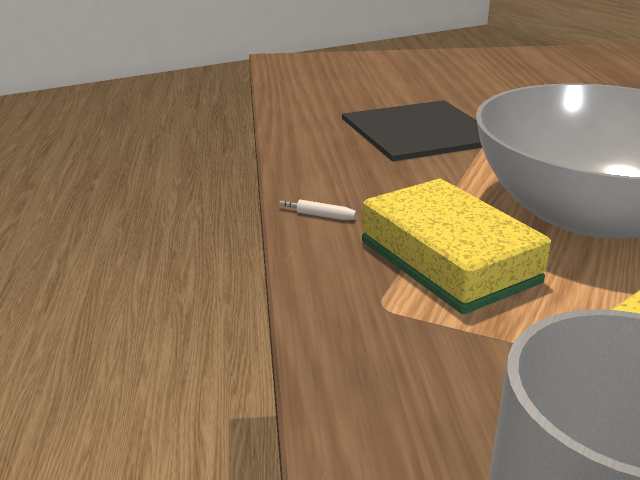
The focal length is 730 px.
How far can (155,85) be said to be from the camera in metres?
3.059

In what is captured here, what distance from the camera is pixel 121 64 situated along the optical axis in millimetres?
3125

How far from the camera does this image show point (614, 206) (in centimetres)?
40.1

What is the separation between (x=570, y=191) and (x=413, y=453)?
18.5cm

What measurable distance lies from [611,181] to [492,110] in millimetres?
128

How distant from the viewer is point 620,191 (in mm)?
392

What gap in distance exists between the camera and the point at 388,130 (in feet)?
1.975

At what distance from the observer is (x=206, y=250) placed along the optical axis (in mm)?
1866

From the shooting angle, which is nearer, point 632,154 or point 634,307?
point 634,307

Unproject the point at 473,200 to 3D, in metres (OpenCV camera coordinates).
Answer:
(0.091, -0.023, 0.434)

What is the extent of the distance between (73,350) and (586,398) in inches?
55.63

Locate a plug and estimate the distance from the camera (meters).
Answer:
[321, 209], 0.474 meters

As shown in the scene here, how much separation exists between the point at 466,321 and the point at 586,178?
10.3cm

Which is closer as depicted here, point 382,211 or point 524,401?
point 524,401

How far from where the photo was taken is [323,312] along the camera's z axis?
0.385 metres

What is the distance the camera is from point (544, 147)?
1.724 feet

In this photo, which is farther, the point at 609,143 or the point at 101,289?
the point at 101,289

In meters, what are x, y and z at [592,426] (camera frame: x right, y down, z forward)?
(0.091, 0.062, 0.244)
